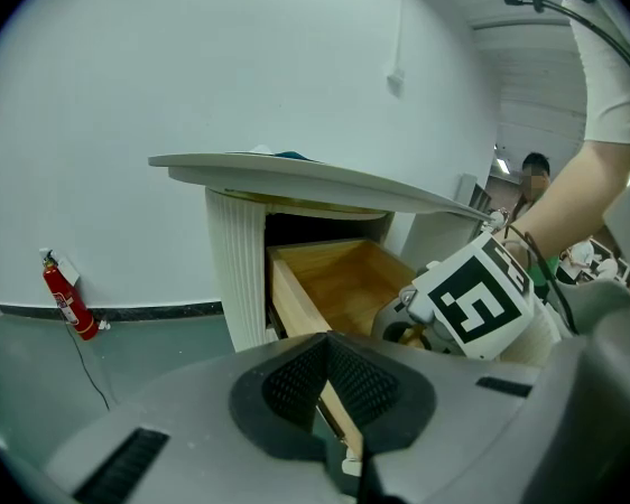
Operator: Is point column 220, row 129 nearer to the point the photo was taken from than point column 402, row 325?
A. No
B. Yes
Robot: A
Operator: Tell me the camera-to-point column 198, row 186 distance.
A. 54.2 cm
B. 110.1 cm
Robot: A
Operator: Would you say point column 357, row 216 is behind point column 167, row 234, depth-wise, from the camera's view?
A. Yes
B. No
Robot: B
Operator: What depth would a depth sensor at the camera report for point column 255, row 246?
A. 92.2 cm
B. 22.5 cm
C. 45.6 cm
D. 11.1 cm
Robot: B
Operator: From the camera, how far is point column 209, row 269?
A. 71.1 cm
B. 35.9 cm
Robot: A
